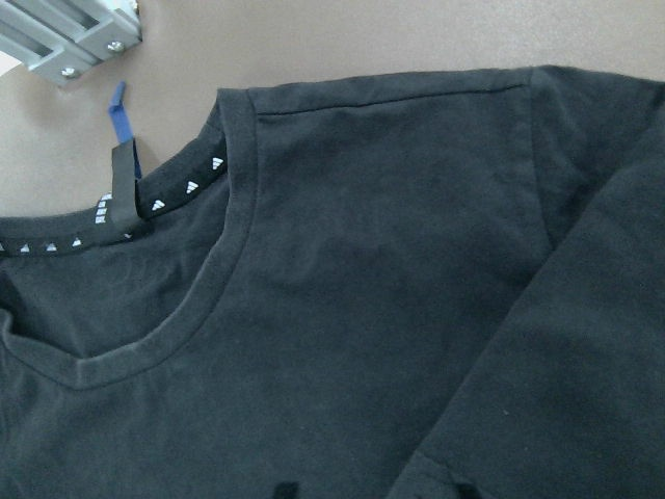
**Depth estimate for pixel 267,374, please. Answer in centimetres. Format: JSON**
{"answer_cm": 22.3}

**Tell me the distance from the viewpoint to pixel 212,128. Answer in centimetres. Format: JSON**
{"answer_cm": 24.6}

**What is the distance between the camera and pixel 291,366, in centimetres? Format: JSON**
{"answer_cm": 22.0}

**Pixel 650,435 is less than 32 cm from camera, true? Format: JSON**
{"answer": true}

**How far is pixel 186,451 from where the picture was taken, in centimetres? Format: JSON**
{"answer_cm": 23.1}

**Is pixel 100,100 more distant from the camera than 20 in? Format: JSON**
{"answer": false}

